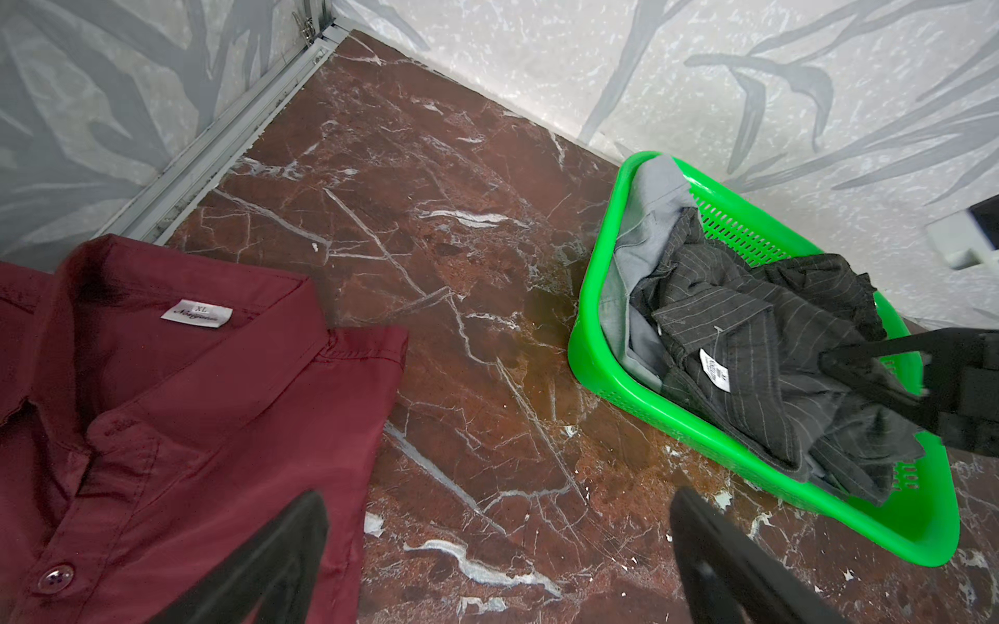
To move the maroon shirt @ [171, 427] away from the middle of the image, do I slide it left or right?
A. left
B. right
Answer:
A
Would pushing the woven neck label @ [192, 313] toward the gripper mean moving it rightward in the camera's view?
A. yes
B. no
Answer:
A
